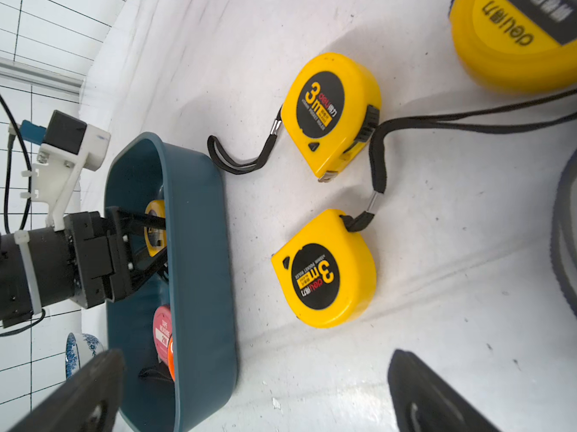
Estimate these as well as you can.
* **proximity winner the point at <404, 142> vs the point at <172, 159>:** The point at <404, 142>
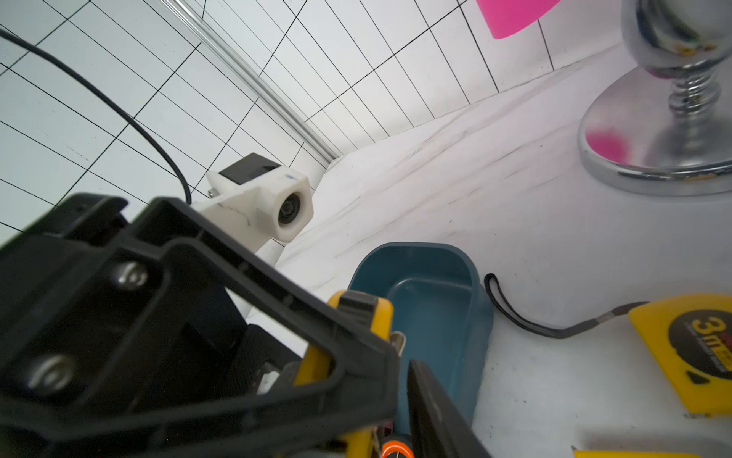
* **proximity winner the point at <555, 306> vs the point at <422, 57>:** The point at <555, 306>
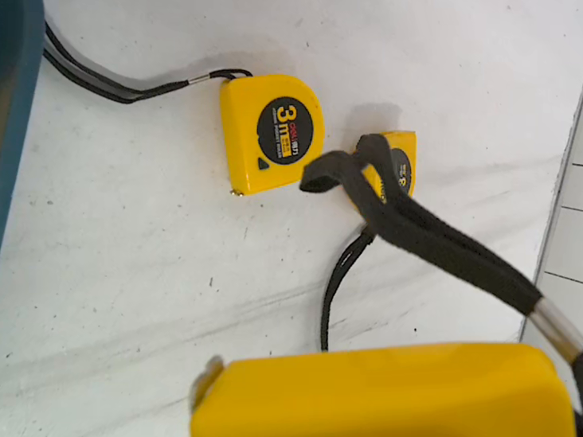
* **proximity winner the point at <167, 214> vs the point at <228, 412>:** The point at <228, 412>
